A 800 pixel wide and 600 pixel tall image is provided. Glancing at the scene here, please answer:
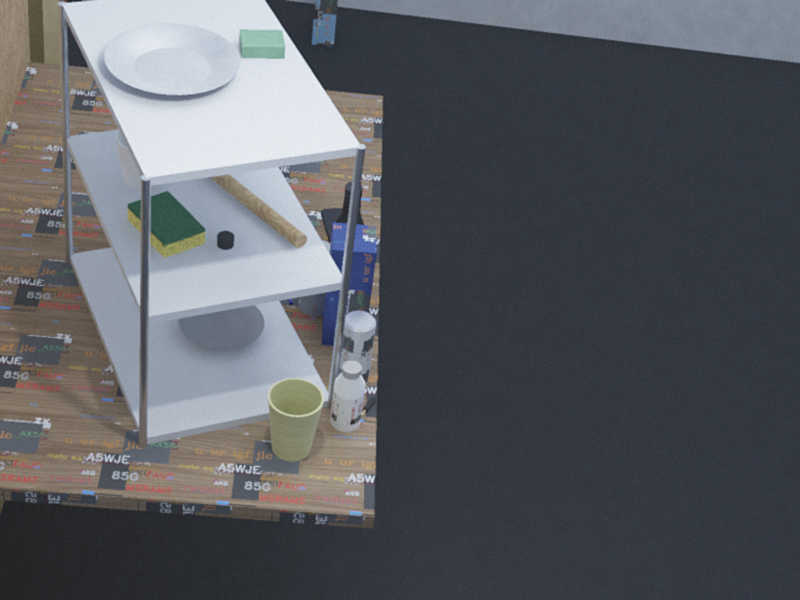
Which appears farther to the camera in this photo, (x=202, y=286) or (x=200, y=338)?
(x=200, y=338)

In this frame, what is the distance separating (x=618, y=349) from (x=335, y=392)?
1682 millimetres

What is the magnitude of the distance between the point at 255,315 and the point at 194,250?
28.9 centimetres

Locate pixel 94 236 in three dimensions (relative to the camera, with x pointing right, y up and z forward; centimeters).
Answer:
(-55.2, 11.5, 284.6)

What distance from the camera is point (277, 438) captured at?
8.014 ft

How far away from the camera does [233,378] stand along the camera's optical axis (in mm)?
2580

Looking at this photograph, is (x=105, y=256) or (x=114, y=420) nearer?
(x=114, y=420)

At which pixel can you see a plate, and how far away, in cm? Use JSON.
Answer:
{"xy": [224, 328], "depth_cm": 266.6}

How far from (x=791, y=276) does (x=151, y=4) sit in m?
2.423

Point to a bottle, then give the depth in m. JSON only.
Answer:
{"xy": [348, 398], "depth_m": 2.488}

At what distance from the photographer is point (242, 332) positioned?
8.736ft

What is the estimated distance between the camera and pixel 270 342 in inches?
104.62

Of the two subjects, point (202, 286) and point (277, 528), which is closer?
point (202, 286)

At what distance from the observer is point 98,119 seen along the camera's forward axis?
10.271 feet

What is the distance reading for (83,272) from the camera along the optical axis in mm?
2743

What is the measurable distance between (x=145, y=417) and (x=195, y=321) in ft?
0.961

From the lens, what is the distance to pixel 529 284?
13.805 ft

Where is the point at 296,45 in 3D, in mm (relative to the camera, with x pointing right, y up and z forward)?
(-329, 810, 5012)

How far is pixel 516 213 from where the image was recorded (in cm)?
444.8
